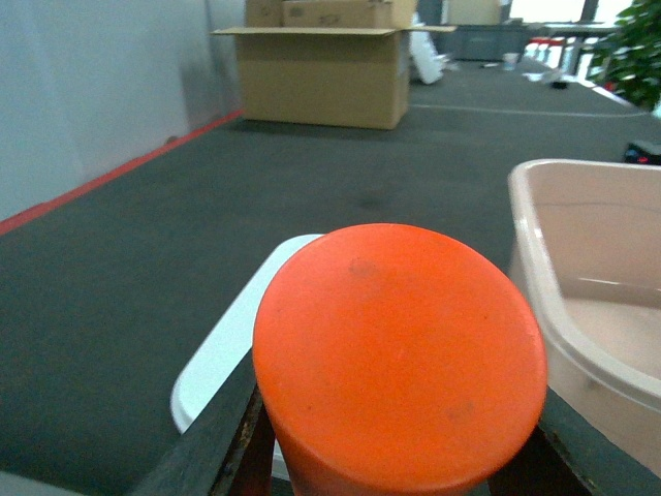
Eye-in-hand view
(1) The capacitor at pixel (401,357) nearer to the lens than the box at pixel (538,271)? Reply YES or NO.
Solution: YES
(2) The point at (555,301) nearer to the lens than the white lid at pixel (229,345)? Reply YES or NO.
Solution: YES
(3) The point at (201,216) nearer to the lens than the point at (273,359)? Reply YES or NO.
Solution: NO
